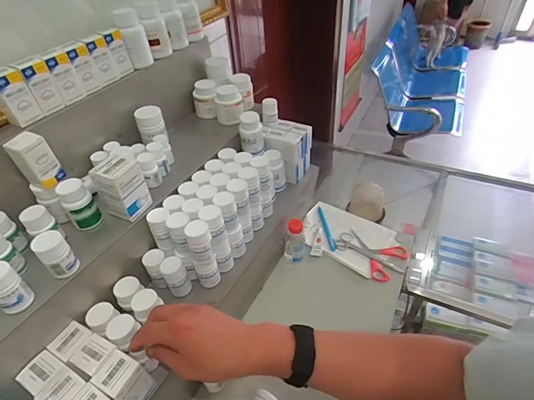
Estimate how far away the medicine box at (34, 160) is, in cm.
43.3
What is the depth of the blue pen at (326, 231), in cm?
78.2
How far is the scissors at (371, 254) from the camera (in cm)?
71.8
